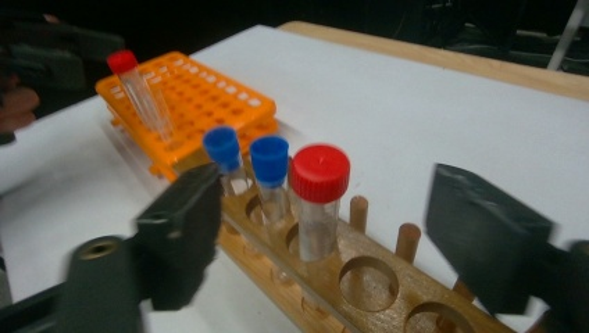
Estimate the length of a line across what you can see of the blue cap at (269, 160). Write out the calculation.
Real size ≈ 2.1 cm
Endpoints: (269, 136), (269, 186)
Size in pixels = 186 − 136 = 50 px
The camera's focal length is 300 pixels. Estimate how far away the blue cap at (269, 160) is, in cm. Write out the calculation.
Distance = focal length × real size ÷ size in pixels = 300 × 2.1 ÷ 50 = 12.6 cm
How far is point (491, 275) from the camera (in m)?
0.067
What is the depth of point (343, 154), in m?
0.107
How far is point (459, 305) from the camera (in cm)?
10.7
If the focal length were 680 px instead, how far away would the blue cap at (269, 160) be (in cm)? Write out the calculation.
Distance = focal length × real size ÷ size in pixels = 680 × 2.1 ÷ 50 = 28.6 cm
